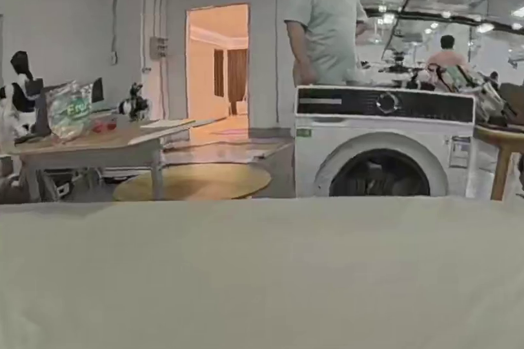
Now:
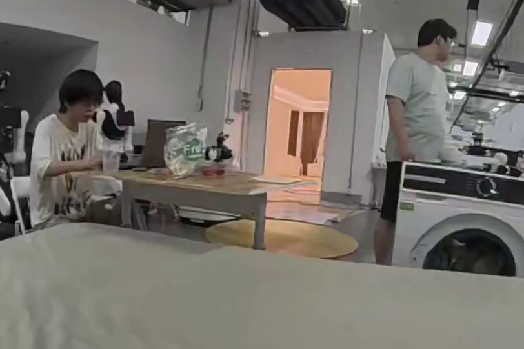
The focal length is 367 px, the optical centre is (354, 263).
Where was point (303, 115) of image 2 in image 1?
[227, 53]
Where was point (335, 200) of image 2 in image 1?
[264, 136]
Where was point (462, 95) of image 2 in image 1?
[391, 19]
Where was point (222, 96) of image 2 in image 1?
[136, 46]
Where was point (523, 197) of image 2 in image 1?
[432, 111]
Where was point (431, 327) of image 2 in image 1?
[299, 263]
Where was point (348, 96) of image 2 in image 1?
[268, 29]
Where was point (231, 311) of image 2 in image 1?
[93, 275]
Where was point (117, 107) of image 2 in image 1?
[25, 77]
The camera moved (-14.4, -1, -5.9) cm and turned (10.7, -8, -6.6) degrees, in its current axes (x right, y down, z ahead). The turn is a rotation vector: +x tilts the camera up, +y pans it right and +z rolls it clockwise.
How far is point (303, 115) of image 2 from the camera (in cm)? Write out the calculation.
Match in image 1: (227, 53)
Lens distortion: too large to triangulate
Estimated depth ≈ 639.7 cm
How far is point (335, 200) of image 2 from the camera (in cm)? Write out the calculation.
Match in image 1: (264, 136)
Lens distortion: too large to triangulate
Estimated depth ≈ 629.0 cm
